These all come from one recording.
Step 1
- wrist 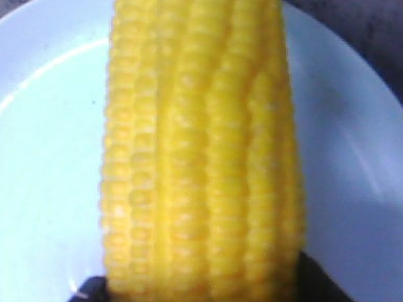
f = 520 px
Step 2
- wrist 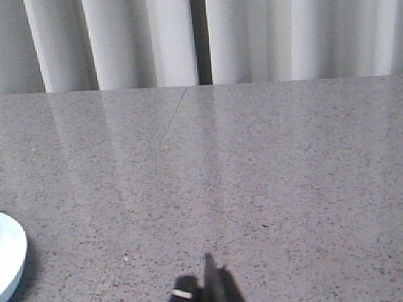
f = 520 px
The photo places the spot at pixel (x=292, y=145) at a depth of twenty-two inches.
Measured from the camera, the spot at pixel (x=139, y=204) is nineteen inches away.
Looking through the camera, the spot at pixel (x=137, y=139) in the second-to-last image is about four inches away.
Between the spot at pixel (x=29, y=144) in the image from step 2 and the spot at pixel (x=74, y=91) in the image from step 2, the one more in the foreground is the spot at pixel (x=29, y=144) in the image from step 2.
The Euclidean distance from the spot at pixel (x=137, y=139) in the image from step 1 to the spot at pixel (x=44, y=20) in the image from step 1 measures three inches.
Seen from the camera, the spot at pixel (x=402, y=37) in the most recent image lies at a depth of twenty-eight inches.
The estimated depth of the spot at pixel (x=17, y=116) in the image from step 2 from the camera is twenty-nine inches.
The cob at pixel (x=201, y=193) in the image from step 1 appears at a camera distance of four inches.
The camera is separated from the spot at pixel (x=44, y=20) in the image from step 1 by seven inches.
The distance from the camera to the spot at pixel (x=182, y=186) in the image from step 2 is twenty inches.
